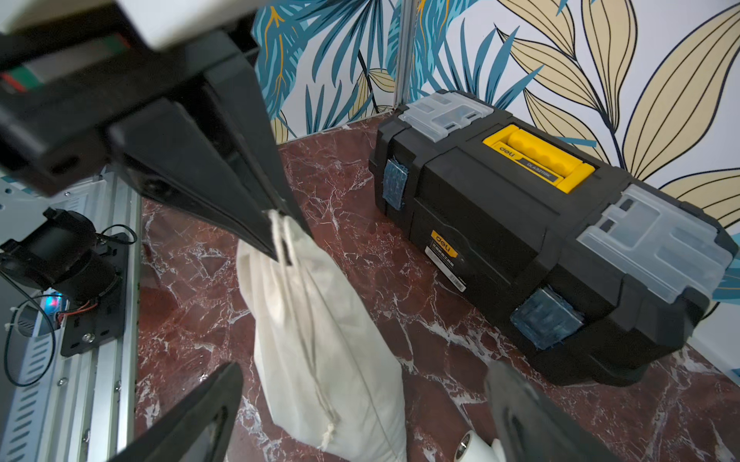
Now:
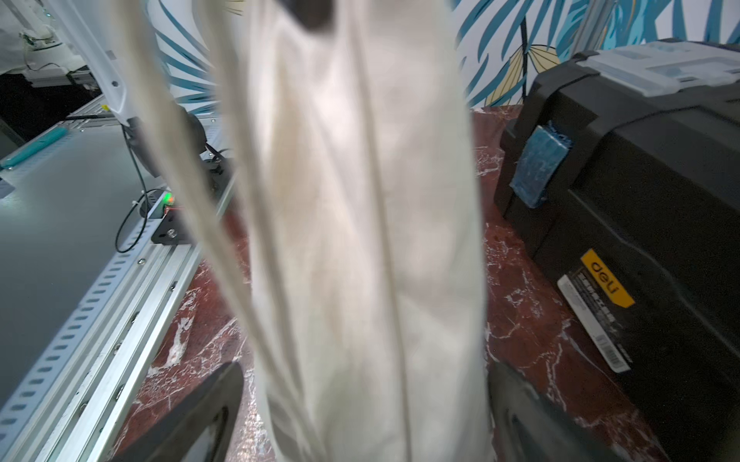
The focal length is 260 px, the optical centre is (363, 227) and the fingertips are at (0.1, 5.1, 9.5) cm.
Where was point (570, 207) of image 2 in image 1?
[417, 208]
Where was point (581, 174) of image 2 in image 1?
[417, 189]
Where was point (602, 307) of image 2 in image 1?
[447, 259]
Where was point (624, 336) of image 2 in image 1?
[459, 272]
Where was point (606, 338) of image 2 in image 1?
[453, 275]
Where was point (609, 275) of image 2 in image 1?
[444, 242]
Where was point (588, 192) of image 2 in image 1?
[423, 198]
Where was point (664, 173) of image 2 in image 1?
[449, 188]
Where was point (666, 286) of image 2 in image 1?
[465, 244]
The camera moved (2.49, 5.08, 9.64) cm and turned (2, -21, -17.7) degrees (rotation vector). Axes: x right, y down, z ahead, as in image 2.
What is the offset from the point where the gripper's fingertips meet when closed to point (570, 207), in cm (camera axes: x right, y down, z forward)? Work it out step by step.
Match in image 1: (417, 208)
Lens distortion: small
With the camera's turn undone = (417, 208) rotated by (-2, 21, 17.7) degrees = (531, 251)
Disparity in y = 251 − 207 = 44 px
Pixels from centre = 251 − 227 = 24 px
Depth = (focal length × move down − pixels from centre × move ahead) ÷ disparity = (260 × 5.08 − 24 × 9.64) ÷ 44 = (1320.8 − 231.36) ÷ 44 = 1089.44 ÷ 44 = 24.8 cm
Right of the camera = (x − centre x) × depth ÷ focal length = (570 − 363) × 24.8 ÷ 260 = 19.7 cm
Down from the camera = (y − centre y) × depth ÷ focal length = (207 − 227) × 24.8 ÷ 260 = -1.9 cm
From the fingertips = (right, down, depth) − fingertips = (19.7, -1.9, 24.8) − (0.1, 5.1, 9.5) = (19.6, -7.0, 15.3) cm
Between the fingers? no
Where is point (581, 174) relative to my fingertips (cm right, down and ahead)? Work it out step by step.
Match in image 1: (417, 189)
Lens distortion: small
With the camera's turn undone = (417, 189) rotated by (-2, 21, 17.7) degrees = (538, 230)
Disparity in y = 230 − 174 = 56 px
Pixels from centre = 230 − 227 = 3 px
Depth = (focal length × move down − pixels from centre × move ahead) ÷ disparity = (260 × 5.08 − 3 × 9.64) ÷ 56 = (1320.8 − 28.92) ÷ 56 = 1291.88 ÷ 56 = 23.1 cm
Right of the camera ≈ 19.4 cm
Down from the camera ≈ -4.4 cm
From the fingertips = (right, down, depth) − fingertips = (19.4, -4.4, 23.1) − (0.1, 5.1, 9.5) = (19.3, -9.5, 13.6) cm
Between the fingers? no
